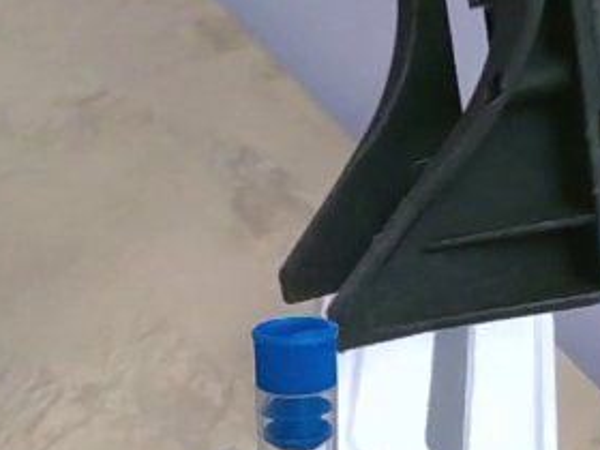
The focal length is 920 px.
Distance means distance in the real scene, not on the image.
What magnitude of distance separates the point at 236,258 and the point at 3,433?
22.7 cm

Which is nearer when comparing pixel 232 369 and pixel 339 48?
pixel 232 369

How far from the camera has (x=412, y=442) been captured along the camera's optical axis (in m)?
0.618

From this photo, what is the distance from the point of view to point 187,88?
759mm

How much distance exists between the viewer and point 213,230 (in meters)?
0.674

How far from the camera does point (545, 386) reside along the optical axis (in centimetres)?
73.1

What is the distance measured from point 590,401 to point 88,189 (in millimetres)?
451

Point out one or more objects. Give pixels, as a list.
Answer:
- blue-capped clear tube [296,436]

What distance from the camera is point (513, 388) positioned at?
2.327 feet

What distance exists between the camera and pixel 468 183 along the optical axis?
0.817ft

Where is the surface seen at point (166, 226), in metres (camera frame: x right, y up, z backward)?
(-0.092, -0.003, -0.652)

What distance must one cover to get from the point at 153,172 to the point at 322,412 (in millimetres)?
561

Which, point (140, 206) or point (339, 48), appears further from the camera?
point (339, 48)

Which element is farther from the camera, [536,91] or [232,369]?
[232,369]

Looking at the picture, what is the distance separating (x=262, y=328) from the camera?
0.137m

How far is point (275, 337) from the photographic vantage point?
0.435ft

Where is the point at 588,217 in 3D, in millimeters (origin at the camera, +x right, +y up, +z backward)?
(79, 2, -249)

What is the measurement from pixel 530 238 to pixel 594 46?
0.174 ft
